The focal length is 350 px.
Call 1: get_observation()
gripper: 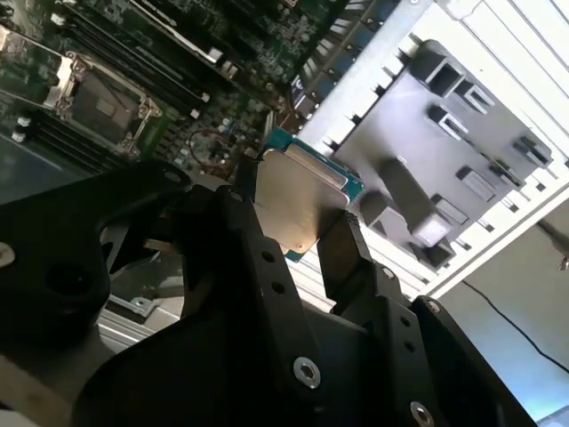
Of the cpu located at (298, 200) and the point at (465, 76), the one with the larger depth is the point at (465, 76).
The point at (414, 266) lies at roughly 20.5 inches from the camera.
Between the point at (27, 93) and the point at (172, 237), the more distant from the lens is the point at (27, 93).
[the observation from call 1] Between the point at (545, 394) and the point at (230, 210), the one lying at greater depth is the point at (545, 394).
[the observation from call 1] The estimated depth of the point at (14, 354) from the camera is 2.2 inches.
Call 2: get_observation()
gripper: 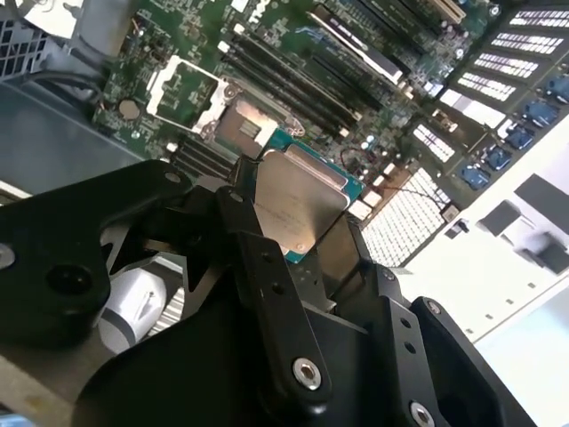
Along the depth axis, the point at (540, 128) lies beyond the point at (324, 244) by 3.5 inches.
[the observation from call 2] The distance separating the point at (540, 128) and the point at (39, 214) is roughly 11.5 inches.
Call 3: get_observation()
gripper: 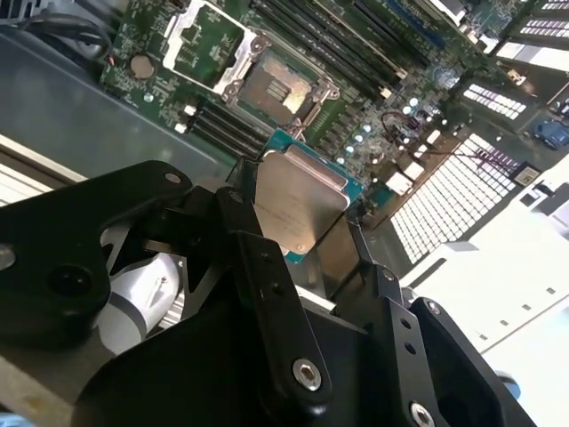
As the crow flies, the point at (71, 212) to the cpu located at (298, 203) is 3.5 inches.
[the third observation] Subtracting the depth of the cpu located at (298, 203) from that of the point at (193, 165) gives 8.5 inches.
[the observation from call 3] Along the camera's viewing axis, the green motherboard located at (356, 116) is 13.6 inches out.
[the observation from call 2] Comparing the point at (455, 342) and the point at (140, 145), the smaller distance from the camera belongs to the point at (455, 342).
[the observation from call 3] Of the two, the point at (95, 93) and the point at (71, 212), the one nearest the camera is the point at (71, 212).
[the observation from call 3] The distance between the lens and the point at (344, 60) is 12.5 inches.
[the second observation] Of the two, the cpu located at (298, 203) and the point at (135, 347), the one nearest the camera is the point at (135, 347).
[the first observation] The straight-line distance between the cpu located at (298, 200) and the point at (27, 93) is 14.6 inches.
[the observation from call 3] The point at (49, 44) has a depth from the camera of 13.0 inches.
